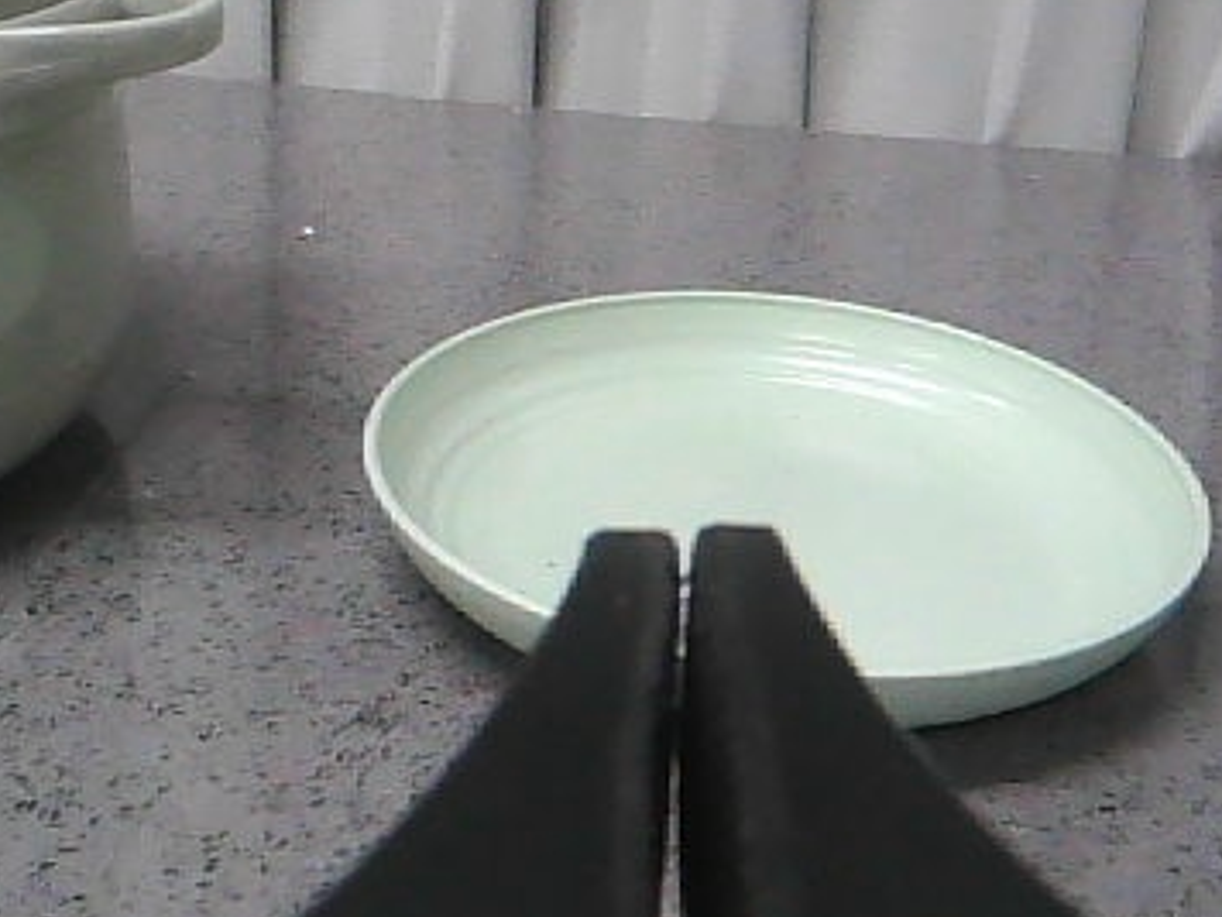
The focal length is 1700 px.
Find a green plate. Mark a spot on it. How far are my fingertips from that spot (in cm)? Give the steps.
Where the fingertips would meet: at (689, 655), depth ~ 12.0 cm
Green plate: at (990, 523), depth ~ 42.7 cm
Forward = object depth - fingertip depth = 42.7 - 12.0 = 30.7 cm
Right of the fingertips ~ 7.5 cm
Down from the fingertips ~ 4.3 cm
Distance = sqrt(forward**2 + right**2 + down**2) = sqrt(30.7**2 + 7.5**2 + 4.3**2) = 31.9 cm
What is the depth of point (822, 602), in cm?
38.9
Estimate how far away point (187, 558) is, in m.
0.40
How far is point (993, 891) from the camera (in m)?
0.07
